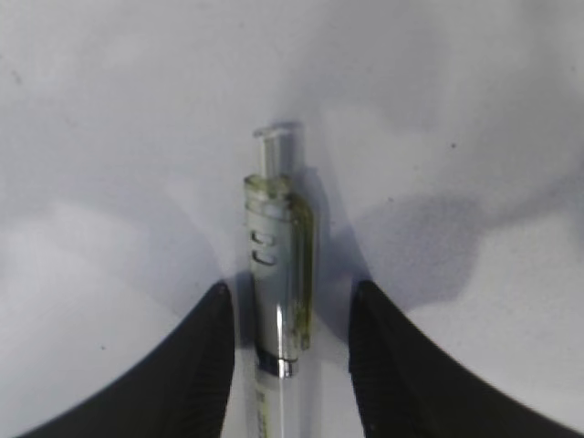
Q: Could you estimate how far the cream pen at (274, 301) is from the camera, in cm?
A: The depth is 11.0 centimetres.
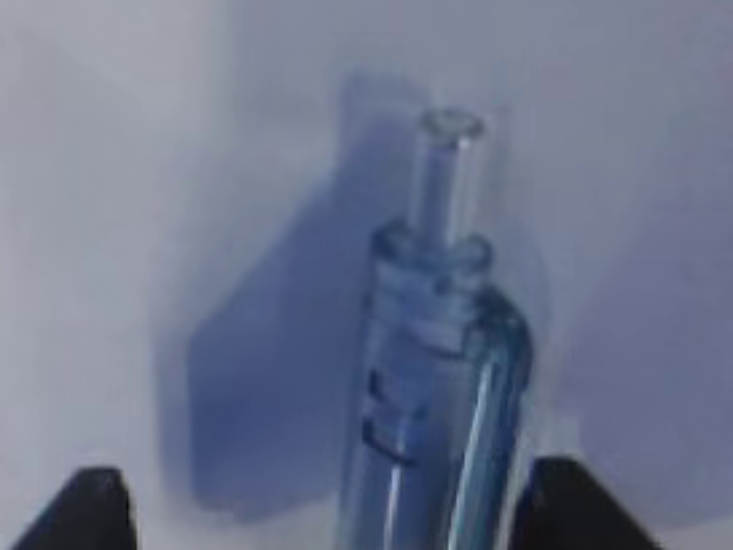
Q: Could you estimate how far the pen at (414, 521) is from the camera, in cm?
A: The depth is 12.3 centimetres.
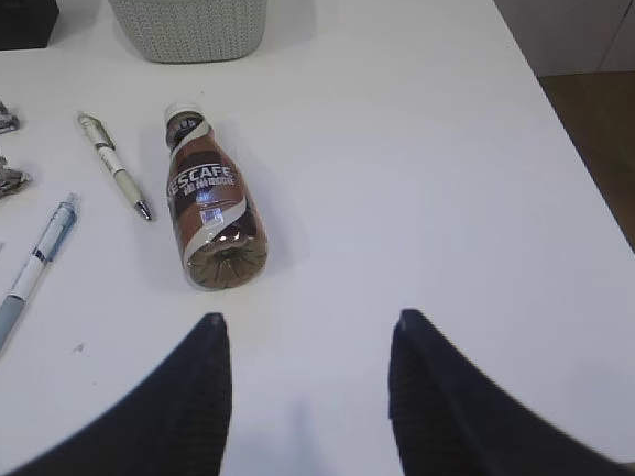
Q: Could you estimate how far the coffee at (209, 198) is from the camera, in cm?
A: The depth is 35.5 centimetres.
